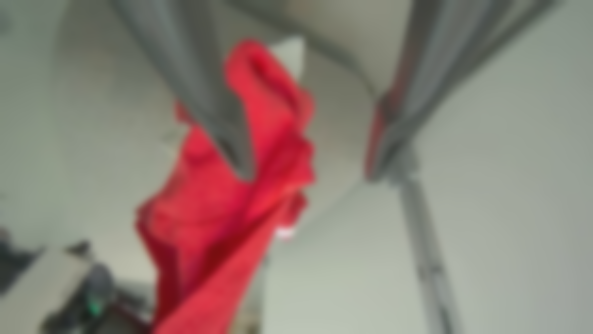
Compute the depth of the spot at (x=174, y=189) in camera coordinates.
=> 21.2 centimetres
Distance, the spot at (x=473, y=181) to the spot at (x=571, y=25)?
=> 37.0 centimetres
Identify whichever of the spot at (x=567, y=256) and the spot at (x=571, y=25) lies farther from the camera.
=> The spot at (x=571, y=25)
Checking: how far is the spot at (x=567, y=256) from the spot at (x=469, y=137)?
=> 32.3 centimetres
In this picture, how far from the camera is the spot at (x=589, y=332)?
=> 35.2 centimetres
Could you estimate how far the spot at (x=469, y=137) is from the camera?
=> 63.7 centimetres
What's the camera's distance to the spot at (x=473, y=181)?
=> 59.8 centimetres
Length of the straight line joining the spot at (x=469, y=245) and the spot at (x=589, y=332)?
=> 23.8 centimetres
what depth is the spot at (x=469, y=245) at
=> 56.7 centimetres
